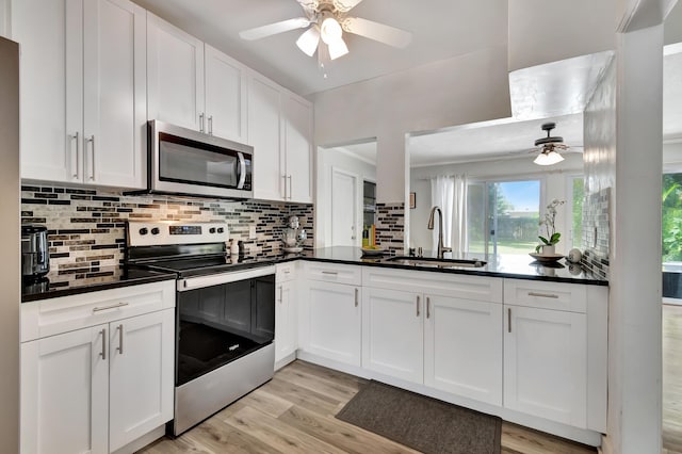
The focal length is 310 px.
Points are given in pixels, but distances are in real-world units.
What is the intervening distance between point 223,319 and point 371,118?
7.21 ft

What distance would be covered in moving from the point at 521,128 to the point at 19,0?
4.44 meters

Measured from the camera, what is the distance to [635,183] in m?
1.35

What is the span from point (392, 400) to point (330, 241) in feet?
7.39

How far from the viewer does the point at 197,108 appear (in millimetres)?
2166

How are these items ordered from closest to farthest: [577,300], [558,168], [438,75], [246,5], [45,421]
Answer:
1. [45,421]
2. [577,300]
3. [246,5]
4. [438,75]
5. [558,168]

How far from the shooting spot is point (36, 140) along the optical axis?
146 centimetres

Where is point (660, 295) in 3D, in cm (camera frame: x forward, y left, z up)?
(133, -136, -29)

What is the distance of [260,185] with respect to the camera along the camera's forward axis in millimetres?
2666

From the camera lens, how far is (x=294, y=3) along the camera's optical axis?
1.96m

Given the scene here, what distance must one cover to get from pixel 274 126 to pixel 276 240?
3.79 ft

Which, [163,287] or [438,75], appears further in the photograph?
[438,75]

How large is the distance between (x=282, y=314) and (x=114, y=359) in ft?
3.85

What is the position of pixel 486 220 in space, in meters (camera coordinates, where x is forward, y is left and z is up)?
(6.00, -2.80, 0.13)

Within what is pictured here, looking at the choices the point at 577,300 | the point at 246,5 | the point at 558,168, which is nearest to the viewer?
the point at 577,300

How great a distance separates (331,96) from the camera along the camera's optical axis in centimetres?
322

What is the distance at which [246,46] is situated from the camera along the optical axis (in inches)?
96.1

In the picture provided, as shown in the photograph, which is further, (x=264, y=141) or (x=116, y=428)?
(x=264, y=141)

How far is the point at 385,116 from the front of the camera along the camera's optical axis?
9.67 ft

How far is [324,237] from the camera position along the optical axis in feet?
11.5

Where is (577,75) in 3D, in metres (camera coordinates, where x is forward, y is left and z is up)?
(1.62, -1.23, 0.79)

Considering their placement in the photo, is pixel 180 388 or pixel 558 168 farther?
pixel 558 168

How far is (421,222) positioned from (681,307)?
399 cm
